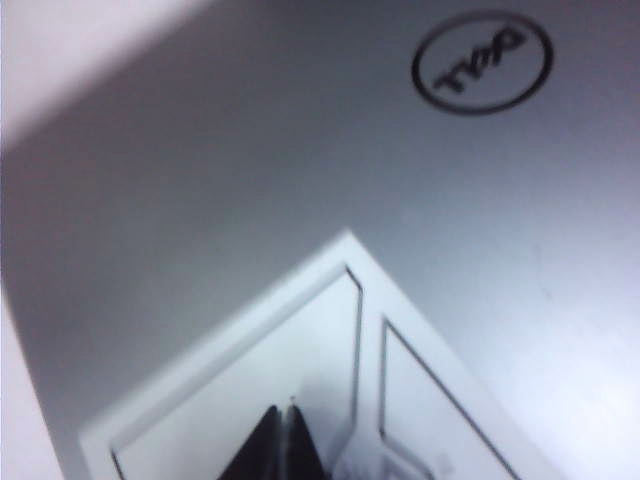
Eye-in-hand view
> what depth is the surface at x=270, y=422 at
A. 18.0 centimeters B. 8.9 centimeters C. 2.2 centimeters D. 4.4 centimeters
B
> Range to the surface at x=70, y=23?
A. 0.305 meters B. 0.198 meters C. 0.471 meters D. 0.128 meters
B
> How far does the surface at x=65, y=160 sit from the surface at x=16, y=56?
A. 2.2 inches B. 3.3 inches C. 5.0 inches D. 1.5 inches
A
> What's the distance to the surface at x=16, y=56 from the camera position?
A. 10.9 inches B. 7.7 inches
B
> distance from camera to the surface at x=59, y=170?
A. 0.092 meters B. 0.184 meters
B
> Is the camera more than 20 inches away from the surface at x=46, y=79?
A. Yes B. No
B
